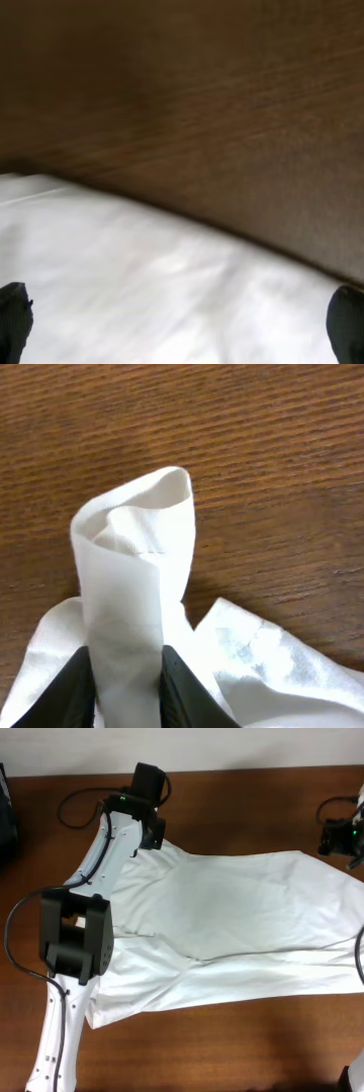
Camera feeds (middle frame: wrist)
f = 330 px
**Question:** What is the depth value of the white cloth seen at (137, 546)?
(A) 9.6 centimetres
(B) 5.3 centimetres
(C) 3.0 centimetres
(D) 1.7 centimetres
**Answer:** (A) 9.6 centimetres

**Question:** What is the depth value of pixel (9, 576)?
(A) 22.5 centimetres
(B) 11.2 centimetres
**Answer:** (B) 11.2 centimetres

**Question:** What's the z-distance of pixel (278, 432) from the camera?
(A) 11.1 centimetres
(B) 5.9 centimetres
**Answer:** (A) 11.1 centimetres

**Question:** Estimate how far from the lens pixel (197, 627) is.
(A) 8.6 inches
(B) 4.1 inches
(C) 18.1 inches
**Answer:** (B) 4.1 inches

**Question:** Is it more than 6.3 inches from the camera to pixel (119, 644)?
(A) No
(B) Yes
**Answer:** (A) No

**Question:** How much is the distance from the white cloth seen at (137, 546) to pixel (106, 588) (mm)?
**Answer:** 18 millimetres

